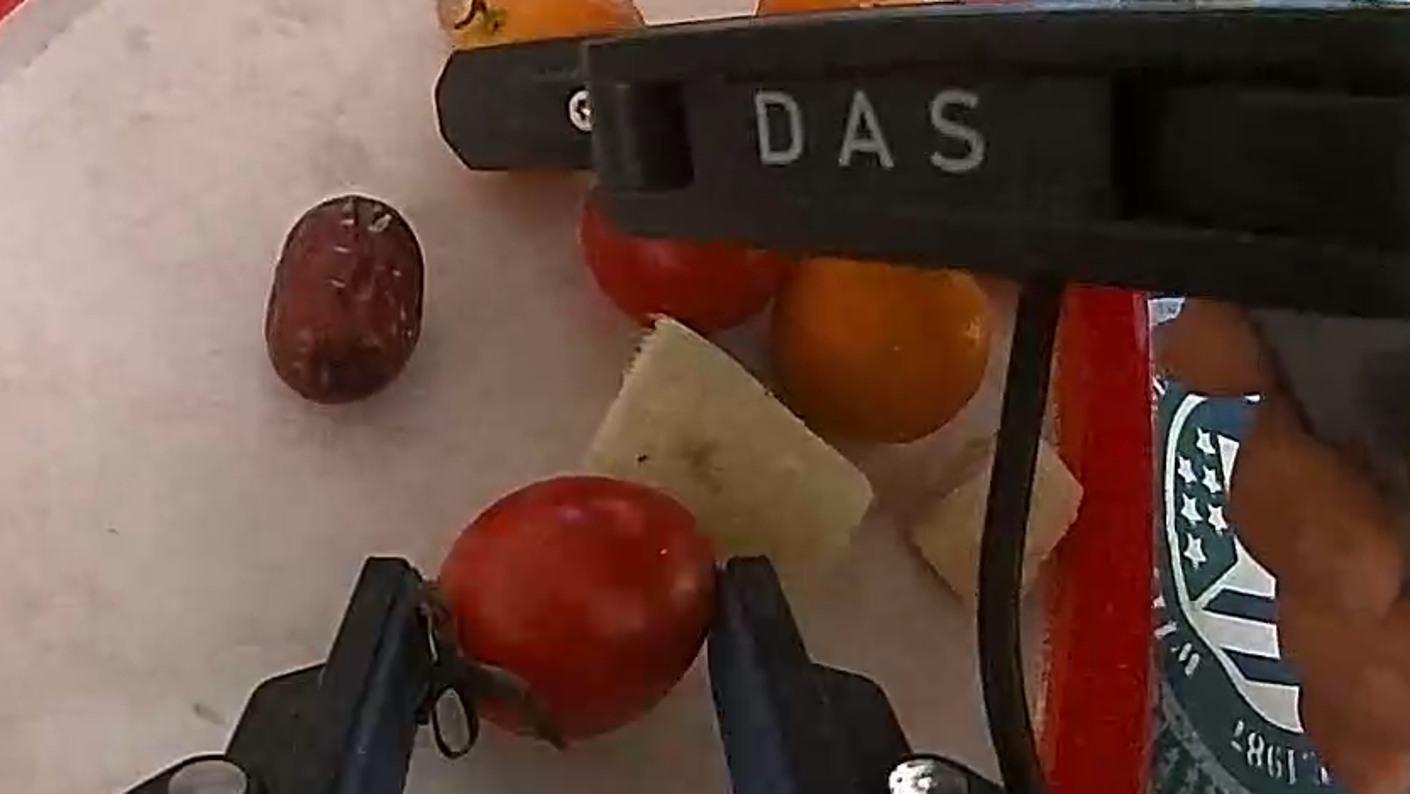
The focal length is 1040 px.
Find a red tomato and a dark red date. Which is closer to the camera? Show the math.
Red tomato: at (583, 586), depth ≈ 10.4 cm
Dark red date: at (347, 297), depth ≈ 13.3 cm
Compare the depths: 10.4 < 13.3
Closer: red tomato
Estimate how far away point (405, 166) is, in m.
0.171
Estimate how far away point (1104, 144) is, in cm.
5.7
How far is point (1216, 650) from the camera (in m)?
0.164
